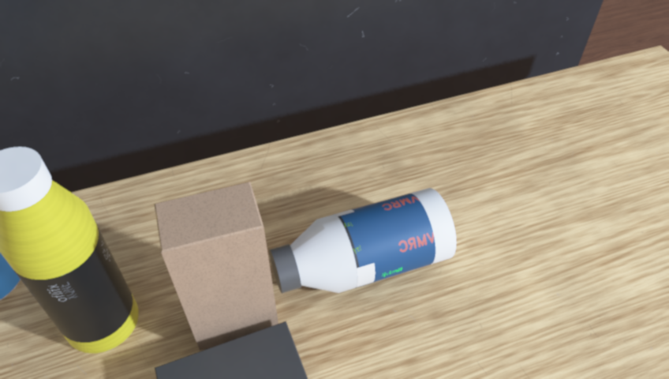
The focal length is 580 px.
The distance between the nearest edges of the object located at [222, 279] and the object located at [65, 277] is 1.4 in.
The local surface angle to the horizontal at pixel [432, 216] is 21°.
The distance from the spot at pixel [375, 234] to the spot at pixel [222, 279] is 4.1 in.
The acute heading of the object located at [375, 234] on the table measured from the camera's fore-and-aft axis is 70°.
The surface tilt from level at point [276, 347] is 0°.
